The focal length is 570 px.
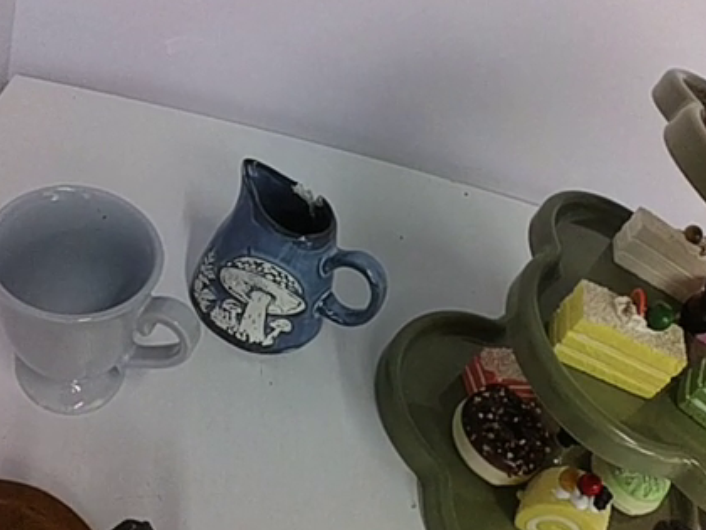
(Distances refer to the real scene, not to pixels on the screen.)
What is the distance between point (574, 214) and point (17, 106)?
0.46m

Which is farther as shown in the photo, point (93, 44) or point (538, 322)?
point (93, 44)

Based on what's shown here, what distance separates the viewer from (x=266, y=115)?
0.56 metres

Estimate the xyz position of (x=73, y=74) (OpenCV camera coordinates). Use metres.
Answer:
(-0.277, -0.184, 0.499)

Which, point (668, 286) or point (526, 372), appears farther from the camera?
point (668, 286)

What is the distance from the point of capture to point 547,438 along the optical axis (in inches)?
14.21

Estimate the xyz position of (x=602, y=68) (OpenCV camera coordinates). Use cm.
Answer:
(27.1, -21.8, 56.3)

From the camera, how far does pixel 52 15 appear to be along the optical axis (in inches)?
17.86

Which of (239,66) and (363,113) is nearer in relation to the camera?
(239,66)

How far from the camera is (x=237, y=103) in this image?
1.807 feet

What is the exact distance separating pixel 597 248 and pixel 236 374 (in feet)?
0.80

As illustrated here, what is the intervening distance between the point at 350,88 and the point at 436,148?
0.399 feet

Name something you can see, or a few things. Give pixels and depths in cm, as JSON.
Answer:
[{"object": "mug", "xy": [69, 293], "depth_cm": 28.5}]

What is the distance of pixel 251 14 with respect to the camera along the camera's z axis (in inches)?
19.26

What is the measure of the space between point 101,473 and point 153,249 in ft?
0.39

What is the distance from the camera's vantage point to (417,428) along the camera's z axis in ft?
1.17

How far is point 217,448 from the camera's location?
30.4cm

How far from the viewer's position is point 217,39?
0.50 m
